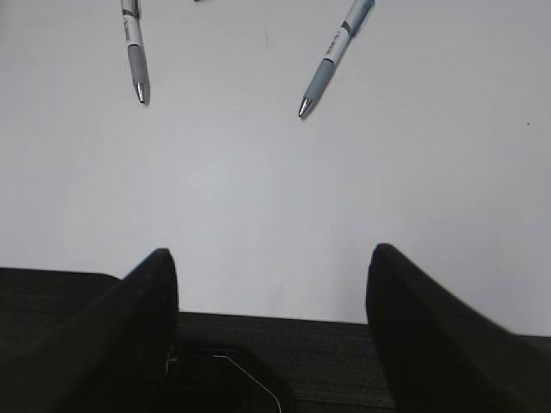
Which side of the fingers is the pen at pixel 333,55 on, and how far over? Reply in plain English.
Maybe 5.5 centimeters to the right.
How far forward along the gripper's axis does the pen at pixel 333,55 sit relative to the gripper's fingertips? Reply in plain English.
About 26.5 centimeters, forward only.
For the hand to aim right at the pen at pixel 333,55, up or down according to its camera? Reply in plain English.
In the picture, up.
